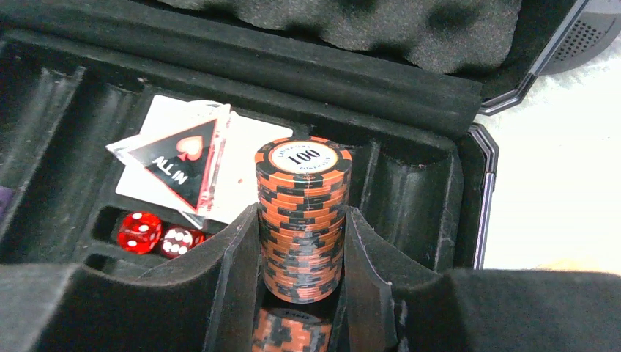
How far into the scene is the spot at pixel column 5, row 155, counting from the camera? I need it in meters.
0.198 m

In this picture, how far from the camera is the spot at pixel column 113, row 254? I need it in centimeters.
18.0 cm

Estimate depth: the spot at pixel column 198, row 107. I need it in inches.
7.3 in

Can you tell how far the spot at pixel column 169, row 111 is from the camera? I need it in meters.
0.197 m

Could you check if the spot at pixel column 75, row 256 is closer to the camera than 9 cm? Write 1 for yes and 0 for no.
0

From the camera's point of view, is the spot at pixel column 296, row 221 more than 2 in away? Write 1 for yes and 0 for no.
1

